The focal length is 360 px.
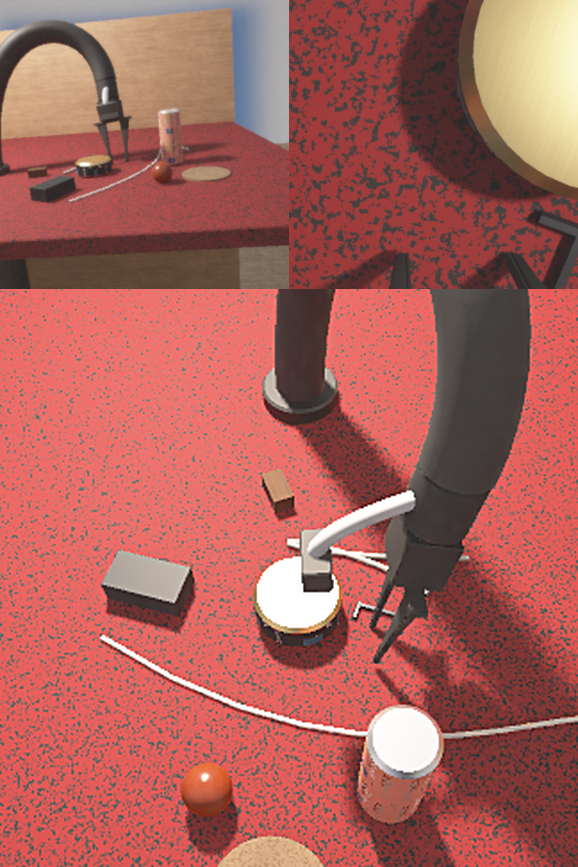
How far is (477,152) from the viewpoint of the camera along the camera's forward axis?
0.457ft

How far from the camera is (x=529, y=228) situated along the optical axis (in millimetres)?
141

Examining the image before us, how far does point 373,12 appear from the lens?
5.37 inches

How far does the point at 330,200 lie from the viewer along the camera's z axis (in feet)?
0.469

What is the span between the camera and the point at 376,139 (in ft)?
0.460
